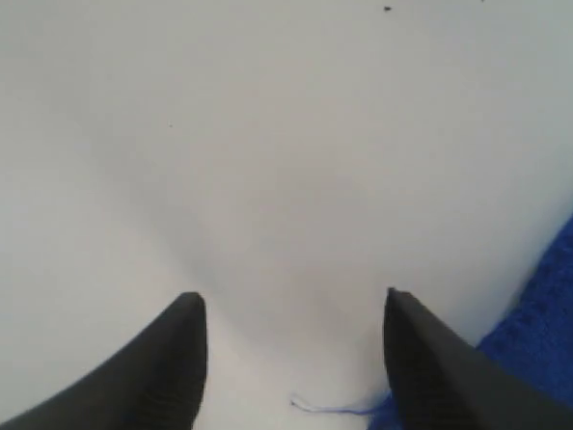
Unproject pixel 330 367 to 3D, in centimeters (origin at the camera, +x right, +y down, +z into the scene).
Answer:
(1.5, 5.2, 16.3)

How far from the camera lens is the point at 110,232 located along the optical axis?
0.561 ft

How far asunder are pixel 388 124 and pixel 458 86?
0.97 inches

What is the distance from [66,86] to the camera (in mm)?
171

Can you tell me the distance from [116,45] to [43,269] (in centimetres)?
8.5

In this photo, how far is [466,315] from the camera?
15.4cm

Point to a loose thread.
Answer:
(329,408)

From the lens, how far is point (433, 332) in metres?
0.094

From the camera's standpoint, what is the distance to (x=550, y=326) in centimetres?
14.0

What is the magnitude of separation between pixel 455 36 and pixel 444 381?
0.112 meters

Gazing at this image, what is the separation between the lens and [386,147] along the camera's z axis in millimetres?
155

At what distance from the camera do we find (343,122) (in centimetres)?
15.7

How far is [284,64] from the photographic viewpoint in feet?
0.522

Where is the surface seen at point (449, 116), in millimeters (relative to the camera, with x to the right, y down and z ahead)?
(52, -32, 151)

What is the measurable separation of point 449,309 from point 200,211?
8.9 cm
